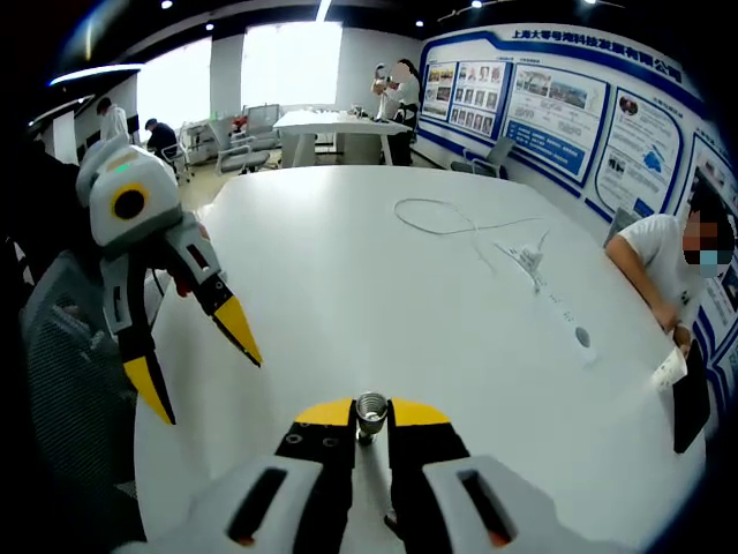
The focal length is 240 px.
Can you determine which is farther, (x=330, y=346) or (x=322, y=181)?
(x=322, y=181)

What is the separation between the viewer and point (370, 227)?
1.347 feet

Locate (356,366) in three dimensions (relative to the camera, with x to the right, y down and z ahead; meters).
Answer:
(-0.016, 0.078, 0.223)

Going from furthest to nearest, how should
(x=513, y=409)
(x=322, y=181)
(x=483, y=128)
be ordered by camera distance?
(x=483, y=128), (x=322, y=181), (x=513, y=409)

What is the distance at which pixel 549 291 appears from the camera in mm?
342

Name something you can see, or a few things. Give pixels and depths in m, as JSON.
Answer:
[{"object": "spring", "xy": [369, 405], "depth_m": 0.113}]

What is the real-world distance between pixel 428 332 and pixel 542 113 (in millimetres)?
2580

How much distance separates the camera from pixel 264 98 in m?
2.922

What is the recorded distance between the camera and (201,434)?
0.145 meters

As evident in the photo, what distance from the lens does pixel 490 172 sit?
2174 millimetres

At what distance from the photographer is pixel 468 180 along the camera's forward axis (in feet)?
2.359

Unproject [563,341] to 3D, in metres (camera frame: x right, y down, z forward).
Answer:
(0.273, 0.081, 0.264)

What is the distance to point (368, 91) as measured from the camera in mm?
3282

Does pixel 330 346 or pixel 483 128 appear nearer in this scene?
pixel 330 346

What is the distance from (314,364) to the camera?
0.220 m

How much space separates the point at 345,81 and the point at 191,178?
299.0cm

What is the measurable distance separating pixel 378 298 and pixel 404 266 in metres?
0.077

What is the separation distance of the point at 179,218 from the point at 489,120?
3.181 metres
